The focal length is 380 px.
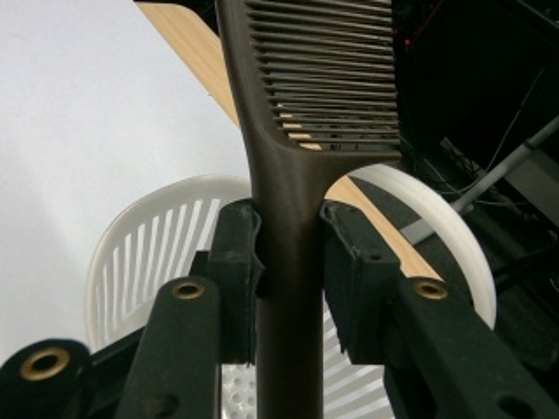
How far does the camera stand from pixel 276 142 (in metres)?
0.082

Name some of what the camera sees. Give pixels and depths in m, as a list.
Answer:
- dark brown comb (297, 131): 0.085 m
- basket (149, 236): 0.153 m

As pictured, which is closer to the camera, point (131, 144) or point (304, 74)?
point (304, 74)

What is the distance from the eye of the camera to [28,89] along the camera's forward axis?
0.887ft

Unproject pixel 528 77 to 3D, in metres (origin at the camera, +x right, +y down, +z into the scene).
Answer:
(0.866, -0.461, 1.372)

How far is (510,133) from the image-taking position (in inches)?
57.92

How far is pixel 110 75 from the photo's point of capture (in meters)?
0.316

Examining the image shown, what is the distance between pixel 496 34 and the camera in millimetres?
1194

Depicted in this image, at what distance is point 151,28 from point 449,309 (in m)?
0.416

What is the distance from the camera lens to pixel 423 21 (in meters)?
1.421

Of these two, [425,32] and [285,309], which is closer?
[285,309]

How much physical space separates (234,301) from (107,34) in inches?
14.67

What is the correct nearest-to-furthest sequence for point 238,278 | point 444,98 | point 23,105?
point 238,278
point 23,105
point 444,98

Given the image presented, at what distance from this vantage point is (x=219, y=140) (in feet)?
1.043

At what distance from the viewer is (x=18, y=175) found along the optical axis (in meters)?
0.224

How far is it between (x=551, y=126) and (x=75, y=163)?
1.385 meters

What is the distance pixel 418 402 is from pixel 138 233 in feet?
0.380

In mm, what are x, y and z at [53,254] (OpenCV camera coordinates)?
(-126, 25, 203)
